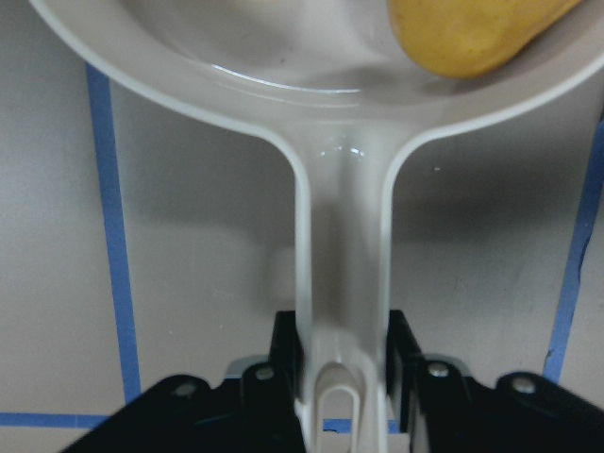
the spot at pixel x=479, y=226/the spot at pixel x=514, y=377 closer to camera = spot at pixel x=514, y=377
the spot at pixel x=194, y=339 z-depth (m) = 0.241
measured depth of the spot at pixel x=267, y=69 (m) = 0.175
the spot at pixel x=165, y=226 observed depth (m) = 0.222
